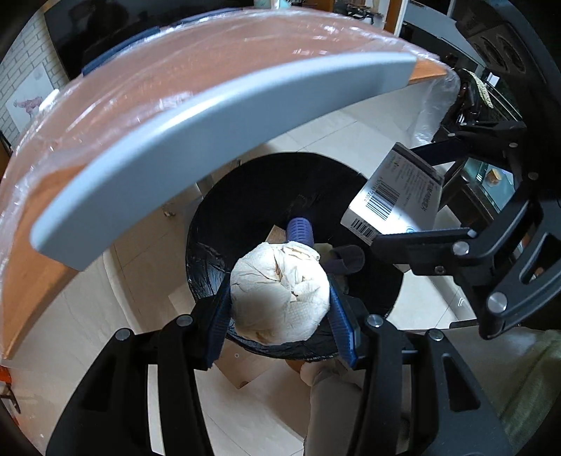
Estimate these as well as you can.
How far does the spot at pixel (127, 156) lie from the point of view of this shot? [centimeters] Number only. 6.2
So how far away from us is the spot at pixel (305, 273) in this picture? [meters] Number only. 0.109
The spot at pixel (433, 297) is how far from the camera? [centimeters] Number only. 81.4
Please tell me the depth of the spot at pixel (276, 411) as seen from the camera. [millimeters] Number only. 630
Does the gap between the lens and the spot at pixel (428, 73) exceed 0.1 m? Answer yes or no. yes
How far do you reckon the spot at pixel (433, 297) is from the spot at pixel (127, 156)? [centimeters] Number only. 117.0
